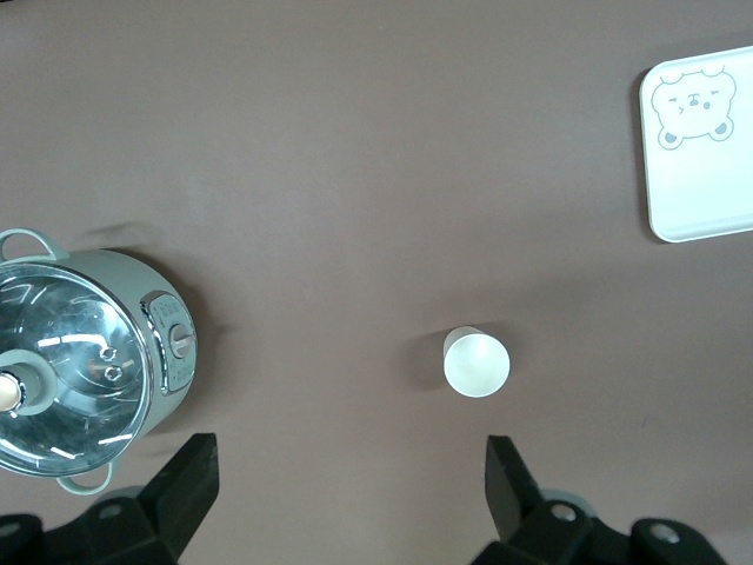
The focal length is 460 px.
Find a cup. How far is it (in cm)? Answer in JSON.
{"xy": [477, 361], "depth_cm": 52.5}
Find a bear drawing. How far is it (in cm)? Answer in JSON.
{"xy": [691, 102], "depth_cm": 56.1}
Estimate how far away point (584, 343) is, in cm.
61.2
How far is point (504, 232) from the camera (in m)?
0.591
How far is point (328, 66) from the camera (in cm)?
56.4
